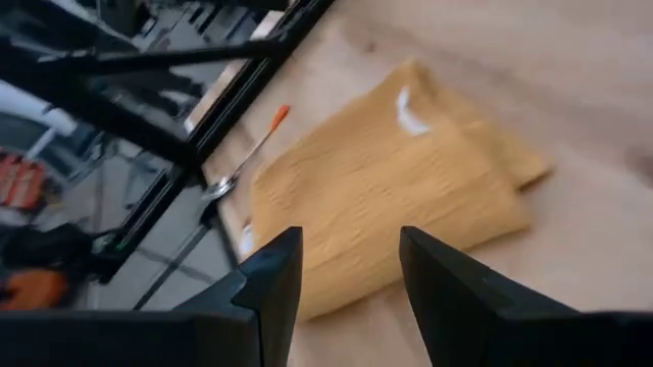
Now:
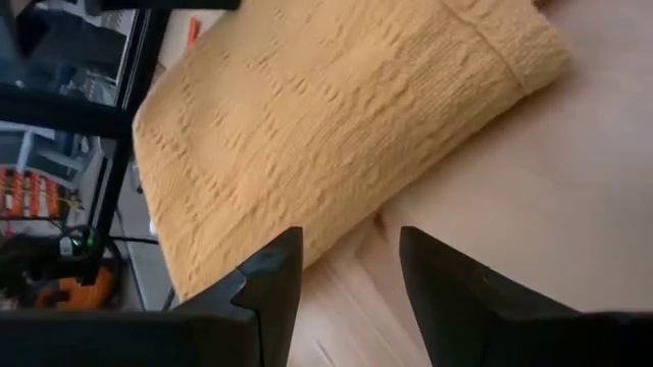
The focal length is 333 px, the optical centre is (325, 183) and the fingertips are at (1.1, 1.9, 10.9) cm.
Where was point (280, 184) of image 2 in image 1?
[360, 245]
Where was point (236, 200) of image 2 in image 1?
[325, 246]
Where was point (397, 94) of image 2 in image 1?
[445, 215]
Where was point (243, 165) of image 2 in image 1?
[334, 228]
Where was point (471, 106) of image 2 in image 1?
[480, 231]
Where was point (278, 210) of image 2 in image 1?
[354, 260]
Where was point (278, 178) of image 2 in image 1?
[360, 242]
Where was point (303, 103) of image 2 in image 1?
[386, 202]
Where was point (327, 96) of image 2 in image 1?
[403, 203]
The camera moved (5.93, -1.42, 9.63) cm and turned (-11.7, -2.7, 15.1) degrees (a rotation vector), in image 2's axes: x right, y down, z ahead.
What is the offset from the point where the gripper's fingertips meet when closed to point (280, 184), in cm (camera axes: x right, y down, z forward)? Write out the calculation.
In image 1: (360, 245)
Lens distortion: small
Corrected for the turn = (360, 245) rotated by (11.7, 2.7, -15.1) degrees = (381, 164)
Disparity in x = 381 - 280 = 101 px
Pixels from centre = 381 - 325 = 56 px
Depth = (focal length * move right - pixels from centre * move ahead) / disparity = (333 * 5.93 - 56 * 9.63) / 101 = (1974.69 - 539.28) / 101 = 1435.41 / 101 = 14.2 cm
Right of the camera = (x - centre x) * depth / focal length = (280 - 325) * 14.2 / 333 = -1.9 cm
Down from the camera = (y - centre y) * depth / focal length = (184 - 183) * 14.2 / 333 = 0.0 cm
Offset = (right, down, depth) - fingertips = (-1.9, 0.0, 14.2) - (1.1, 1.9, 10.9) = (-3.0, -1.9, 3.3) cm
Between the fingers? no
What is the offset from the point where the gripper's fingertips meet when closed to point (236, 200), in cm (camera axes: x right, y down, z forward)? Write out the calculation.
In image 1: (325, 246)
Lens distortion: small
Corrected for the turn = (325, 246) rotated by (11.7, 2.7, -15.1) degrees = (348, 174)
Disparity in x = 348 - 236 = 112 px
Pixels from centre = 348 - 325 = 23 px
Depth = (focal length * move right - pixels from centre * move ahead) / disparity = (333 * 5.93 - 23 * 9.63) / 112 = (1974.69 - 221.49) / 112 = 1753.2 / 112 = 15.7 cm
Right of the camera = (x - centre x) * depth / focal length = (236 - 325) * 15.7 / 333 = -4.2 cm
Down from the camera = (y - centre y) * depth / focal length = (200 - 183) * 15.7 / 333 = 0.8 cm
Offset = (right, down, depth) - fingertips = (-4.2, 0.8, 15.7) - (1.1, 1.9, 10.9) = (-5.3, -1.1, 4.8) cm
Between the fingers? no
